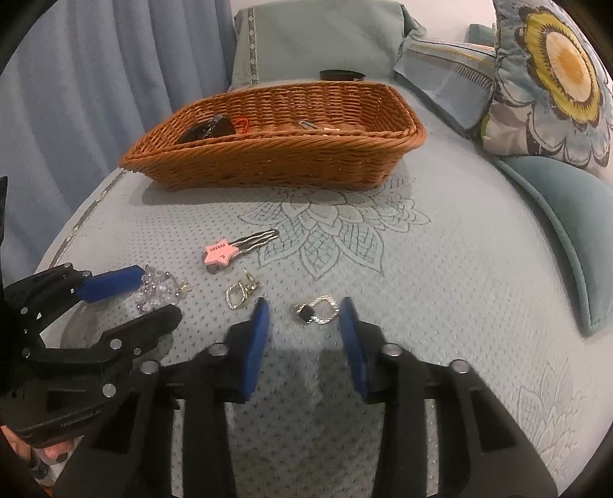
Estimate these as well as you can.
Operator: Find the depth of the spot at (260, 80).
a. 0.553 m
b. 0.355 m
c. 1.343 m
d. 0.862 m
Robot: d. 0.862 m
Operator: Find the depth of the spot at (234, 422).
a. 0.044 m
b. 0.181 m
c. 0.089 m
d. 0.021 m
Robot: c. 0.089 m
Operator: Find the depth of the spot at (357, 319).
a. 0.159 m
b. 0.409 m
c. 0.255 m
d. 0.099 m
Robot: d. 0.099 m
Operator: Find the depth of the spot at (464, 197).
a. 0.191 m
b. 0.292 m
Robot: a. 0.191 m
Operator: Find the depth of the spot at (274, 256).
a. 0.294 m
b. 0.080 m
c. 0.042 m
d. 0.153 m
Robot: d. 0.153 m
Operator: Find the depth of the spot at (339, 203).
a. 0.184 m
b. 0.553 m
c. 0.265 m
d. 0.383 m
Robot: a. 0.184 m
